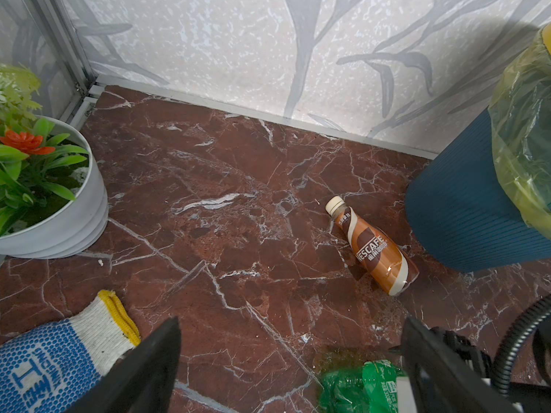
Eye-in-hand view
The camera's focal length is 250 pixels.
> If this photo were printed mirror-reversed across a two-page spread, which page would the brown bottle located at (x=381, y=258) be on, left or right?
left
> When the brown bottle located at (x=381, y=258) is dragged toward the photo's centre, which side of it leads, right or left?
left
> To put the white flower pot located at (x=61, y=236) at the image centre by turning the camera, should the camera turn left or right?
left
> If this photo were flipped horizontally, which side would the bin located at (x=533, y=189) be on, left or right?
left
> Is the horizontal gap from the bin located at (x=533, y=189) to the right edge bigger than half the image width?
no
